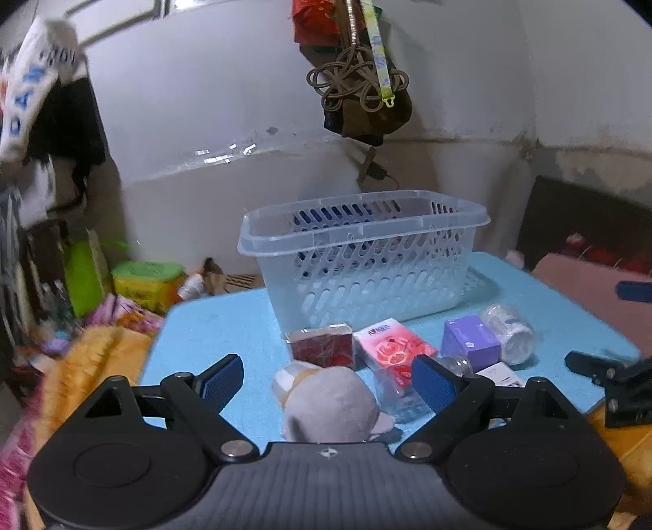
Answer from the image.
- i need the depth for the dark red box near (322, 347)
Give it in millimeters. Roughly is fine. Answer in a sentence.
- The camera is 261 millimeters from the dark red box near (322, 347).
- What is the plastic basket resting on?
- The plastic basket is on the table.
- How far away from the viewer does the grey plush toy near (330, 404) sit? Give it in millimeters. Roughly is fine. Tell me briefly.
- About 182 millimeters from the camera.
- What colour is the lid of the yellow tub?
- The lid of the yellow tub is green.
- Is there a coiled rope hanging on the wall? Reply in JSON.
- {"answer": "yes"}
